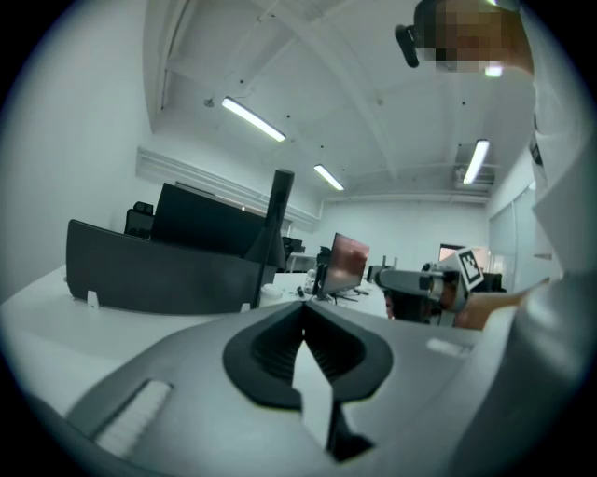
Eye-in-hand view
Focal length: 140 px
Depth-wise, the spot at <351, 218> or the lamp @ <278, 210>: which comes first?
lamp @ <278, 210>
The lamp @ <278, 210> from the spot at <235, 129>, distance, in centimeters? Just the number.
364.4
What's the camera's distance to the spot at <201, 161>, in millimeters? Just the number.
2465
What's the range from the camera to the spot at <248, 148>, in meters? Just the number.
3.154
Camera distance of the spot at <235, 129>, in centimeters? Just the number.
266.1
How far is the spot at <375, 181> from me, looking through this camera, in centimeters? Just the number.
390.4
